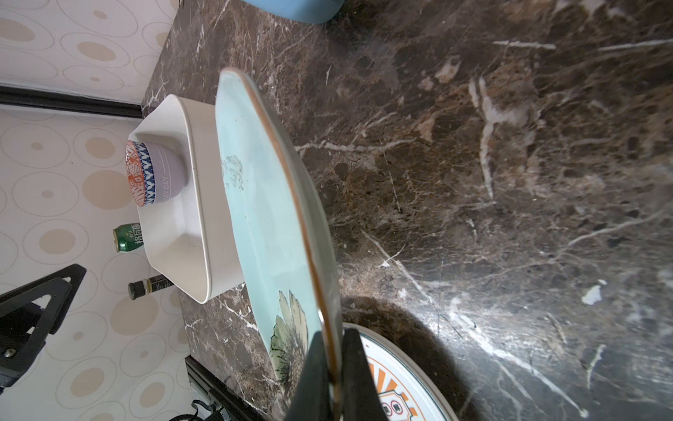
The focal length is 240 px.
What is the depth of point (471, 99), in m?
0.151
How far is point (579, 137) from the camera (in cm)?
12.2
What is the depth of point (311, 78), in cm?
23.7
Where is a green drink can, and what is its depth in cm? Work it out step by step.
Pixel: (127, 233)
Edge pixels: (125, 224), (130, 251)
Span in the image = √((130 - 125)² + (251 - 224)²) = 27 px
True span ≈ 6.1 cm
Depth = focal length · true span / span in the image = 240 · 6.1 / 27 = 54.2 cm
